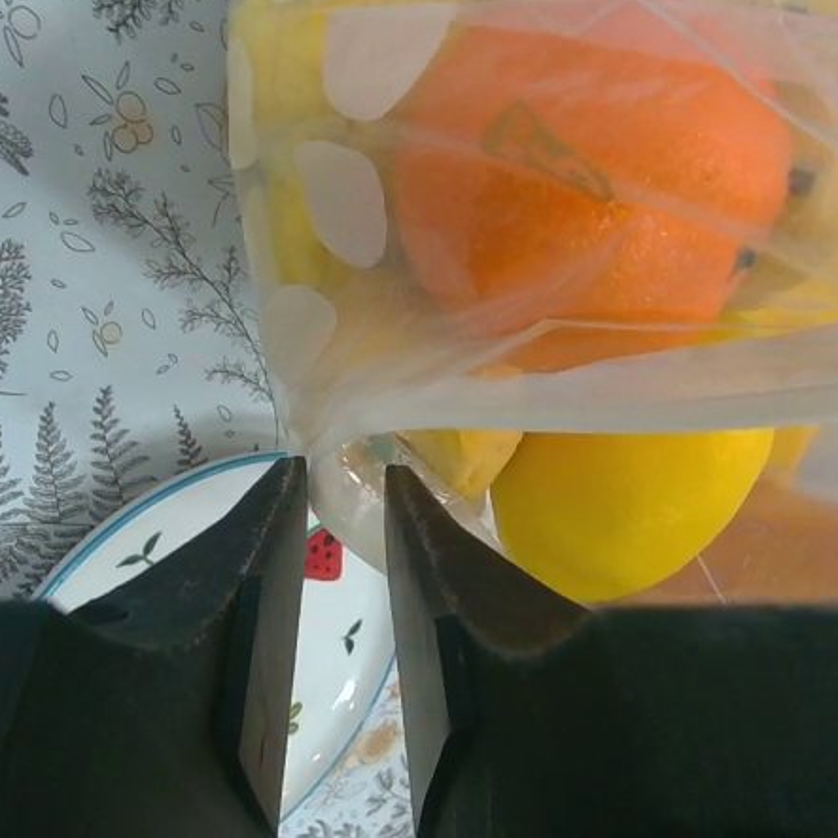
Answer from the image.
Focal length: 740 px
Question: For the orange fruit at [585, 180], what's the left/right correction for the gripper? Measure in cm. Round it. Count right as positive.
Answer: +4

Question: In image terms, is the yellow fruit at [602, 515] left of the end effector?
Answer: No

Question: How far away along the pointing direction is the yellow fruit at [602, 515] from the gripper fingertips? Measure in cm. Round it.
Answer: 2

Question: How far away along the pointing direction is the orange fruit at [585, 180] from the gripper fingertips? Measure in cm. Round it.
Answer: 4

